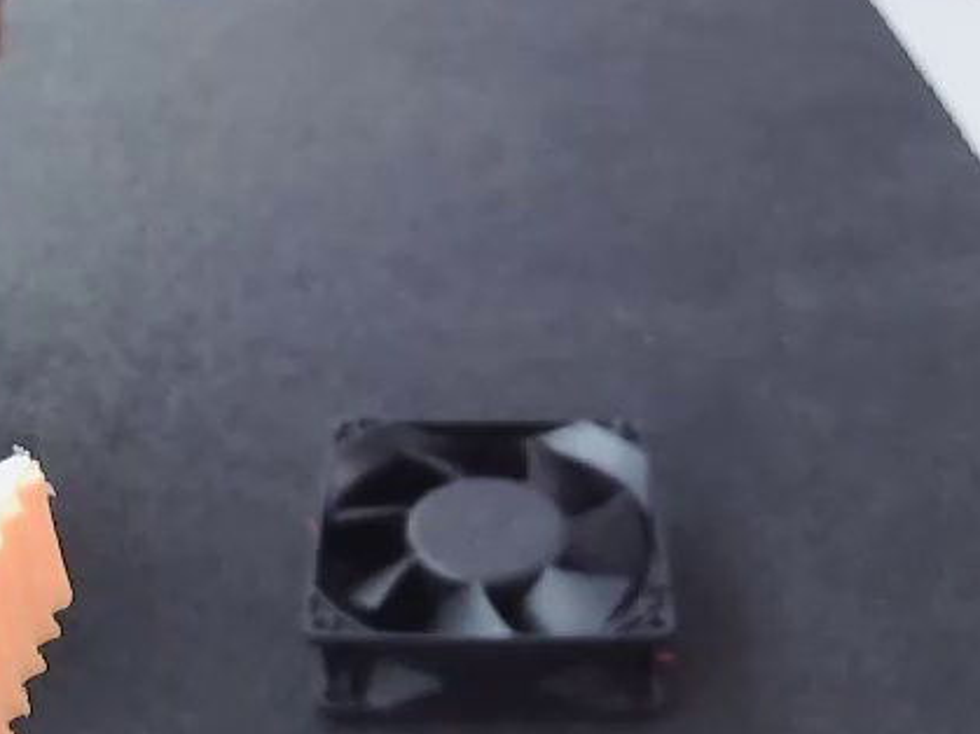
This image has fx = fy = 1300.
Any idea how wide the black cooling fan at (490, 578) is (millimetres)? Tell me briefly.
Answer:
Maybe 92 millimetres.
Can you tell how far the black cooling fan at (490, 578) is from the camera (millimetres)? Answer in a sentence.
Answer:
It's roughly 328 millimetres from the lens.
